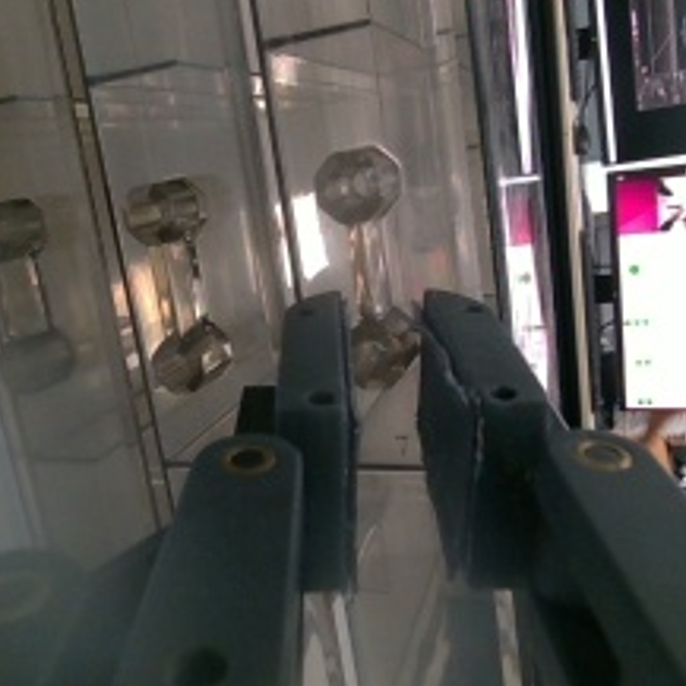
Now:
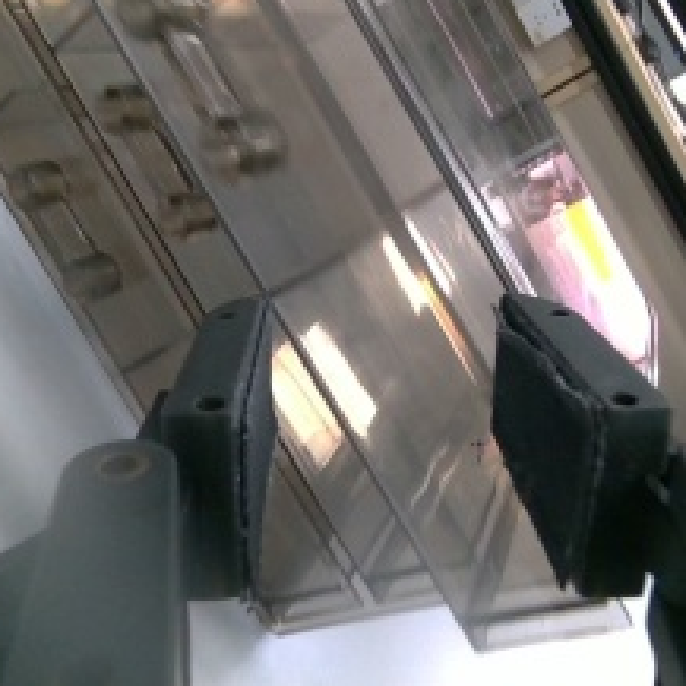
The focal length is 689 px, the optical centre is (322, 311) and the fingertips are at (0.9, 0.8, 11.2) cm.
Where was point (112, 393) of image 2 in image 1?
[9, 500]
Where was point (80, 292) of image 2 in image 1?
[15, 375]
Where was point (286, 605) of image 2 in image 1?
out of view
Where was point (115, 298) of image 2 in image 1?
[56, 390]
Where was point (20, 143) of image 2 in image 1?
out of view
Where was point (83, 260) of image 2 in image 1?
[32, 338]
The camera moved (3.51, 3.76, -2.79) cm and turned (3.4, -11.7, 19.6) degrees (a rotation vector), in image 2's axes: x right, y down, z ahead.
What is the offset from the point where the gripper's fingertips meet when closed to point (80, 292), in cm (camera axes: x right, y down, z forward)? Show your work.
Match in image 1: (15, 375)
Lens distortion: small
With the camera's turn undone = (15, 375) rotated by (-3.4, 11.7, -19.6) degrees = (210, 482)
Parallax in y = 482 − 292 = 190 px
Pixels from centre = 482 − 311 = 171 px
Depth = (focal length × move down − pixels from centre × move ahead) / parallax = (689 × 3.76 − 171 × (-2.79)) / 190 = (2590.64 − (-477.09)) / 190 = 3067.73 / 190 = 16.1 cm
Right of the camera = (x − centre x) × depth / focal length = (80 − 322) × 16.1 / 689 = -5.7 cm
Down from the camera = (y − centre y) × depth / focal length = (292 − 311) × 16.1 / 689 = -0.4 cm
Offset = (right, down, depth) − fingertips = (-5.7, -0.4, 16.1) − (0.9, 0.8, 11.2) = (-6.6, -1.2, 4.9) cm
Between the fingers? no
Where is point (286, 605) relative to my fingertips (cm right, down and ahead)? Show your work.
Match in image 1: out of view, so can't triangulate
Estimated depth ≈ 17.8 cm
Right of the camera = (x − centre x) × depth / focal length = (286 − 322) × 17.8 / 689 = -0.9 cm
Down from the camera = (y − centre y) × depth / focal length = (605 − 311) × 17.8 / 689 = 7.6 cm
Offset = (right, down, depth) − fingertips = (-0.9, 7.6, 17.8) − (0.9, 0.8, 11.2) = (-1.8, 6.8, 6.6) cm
Between the fingers? no
